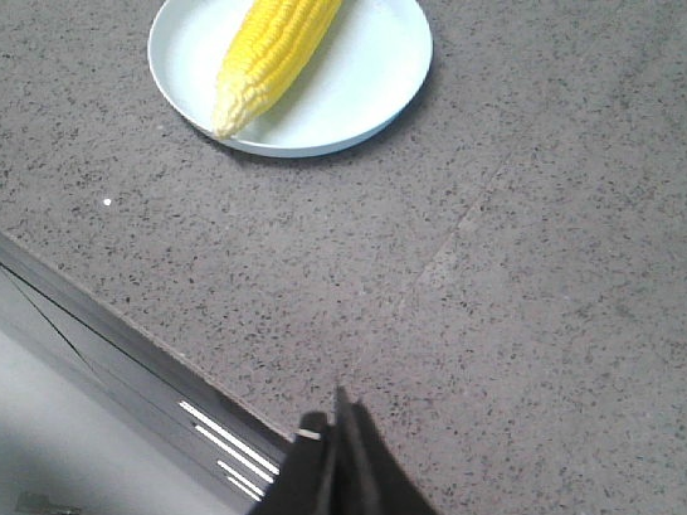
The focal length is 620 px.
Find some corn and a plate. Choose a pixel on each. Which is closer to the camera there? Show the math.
Corn: pixel (268, 49), depth ≈ 36.7 cm
Plate: pixel (370, 82), depth ≈ 41.6 cm
Comparison: 36.7 < 41.6
Answer: corn
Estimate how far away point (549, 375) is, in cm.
32.1
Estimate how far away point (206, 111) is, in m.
0.397
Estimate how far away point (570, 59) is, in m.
0.434
